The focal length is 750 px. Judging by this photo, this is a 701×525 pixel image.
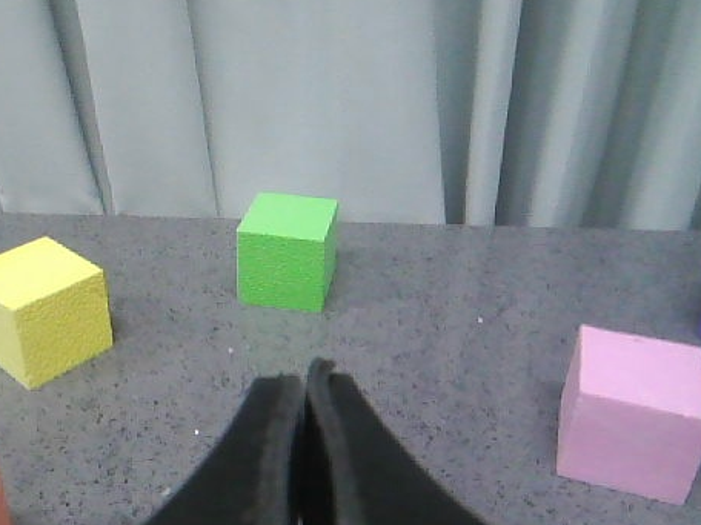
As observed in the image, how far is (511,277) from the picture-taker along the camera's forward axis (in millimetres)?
585

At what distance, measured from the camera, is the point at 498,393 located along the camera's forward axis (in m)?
0.47

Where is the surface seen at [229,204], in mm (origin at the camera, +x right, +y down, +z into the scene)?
(-105, -50, 650)

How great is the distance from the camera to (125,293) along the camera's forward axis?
536 mm

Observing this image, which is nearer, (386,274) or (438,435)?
(438,435)

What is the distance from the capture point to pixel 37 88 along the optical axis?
0.57 metres

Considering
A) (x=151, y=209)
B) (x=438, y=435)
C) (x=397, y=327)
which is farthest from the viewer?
(x=151, y=209)

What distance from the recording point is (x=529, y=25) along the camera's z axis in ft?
1.99

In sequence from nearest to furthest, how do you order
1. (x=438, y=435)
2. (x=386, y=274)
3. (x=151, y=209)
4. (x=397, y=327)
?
(x=438, y=435)
(x=397, y=327)
(x=386, y=274)
(x=151, y=209)

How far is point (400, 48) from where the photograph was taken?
574 mm

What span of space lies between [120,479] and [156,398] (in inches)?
2.47

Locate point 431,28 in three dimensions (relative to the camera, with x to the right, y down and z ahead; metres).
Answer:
(0.061, -0.177, 0.573)

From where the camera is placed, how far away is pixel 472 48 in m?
0.60

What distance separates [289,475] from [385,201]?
558 mm

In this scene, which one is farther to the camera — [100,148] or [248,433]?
[100,148]

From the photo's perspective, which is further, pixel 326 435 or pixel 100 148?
pixel 100 148

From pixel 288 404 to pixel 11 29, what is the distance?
536 millimetres

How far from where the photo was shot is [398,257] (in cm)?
60.1

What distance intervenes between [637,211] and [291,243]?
0.34 metres

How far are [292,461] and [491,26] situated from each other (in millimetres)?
531

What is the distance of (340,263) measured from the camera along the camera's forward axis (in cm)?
58.9

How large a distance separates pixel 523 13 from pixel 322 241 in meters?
0.26

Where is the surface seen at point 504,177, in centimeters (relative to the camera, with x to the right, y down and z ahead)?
(13.5, -7.5, 67.2)
